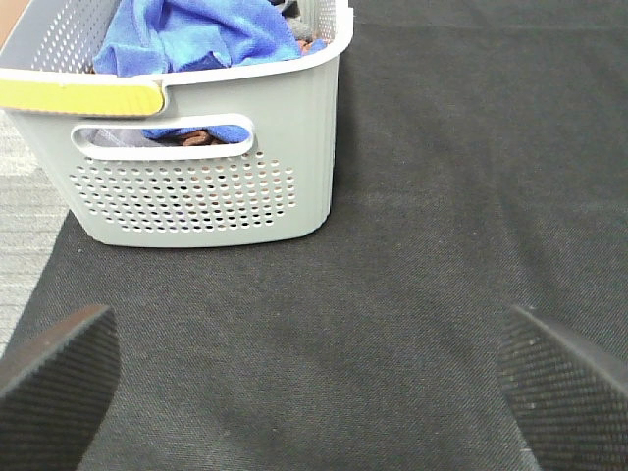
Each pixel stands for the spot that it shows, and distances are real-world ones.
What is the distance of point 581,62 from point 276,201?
18.28 inches

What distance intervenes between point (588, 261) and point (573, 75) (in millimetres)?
287

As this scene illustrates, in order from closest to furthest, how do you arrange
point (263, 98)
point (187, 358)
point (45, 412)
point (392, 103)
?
point (45, 412)
point (263, 98)
point (187, 358)
point (392, 103)

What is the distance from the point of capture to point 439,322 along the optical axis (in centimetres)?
38.9

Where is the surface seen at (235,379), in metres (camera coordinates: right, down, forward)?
(-0.057, 0.124, 0.364)

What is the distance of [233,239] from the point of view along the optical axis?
0.43m

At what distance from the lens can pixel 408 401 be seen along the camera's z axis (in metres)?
0.35

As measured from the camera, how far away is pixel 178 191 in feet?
1.22

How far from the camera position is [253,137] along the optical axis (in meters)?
0.33

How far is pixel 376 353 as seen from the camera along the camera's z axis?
1.223 ft

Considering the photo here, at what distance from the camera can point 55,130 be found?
1.072 feet

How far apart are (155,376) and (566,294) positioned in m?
0.33

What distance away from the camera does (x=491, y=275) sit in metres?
0.41

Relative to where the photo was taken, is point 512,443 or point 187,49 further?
point 187,49

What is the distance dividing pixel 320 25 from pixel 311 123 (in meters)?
0.27

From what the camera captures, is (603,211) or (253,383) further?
(603,211)

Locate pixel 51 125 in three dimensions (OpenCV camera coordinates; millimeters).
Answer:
(-172, -59, 322)
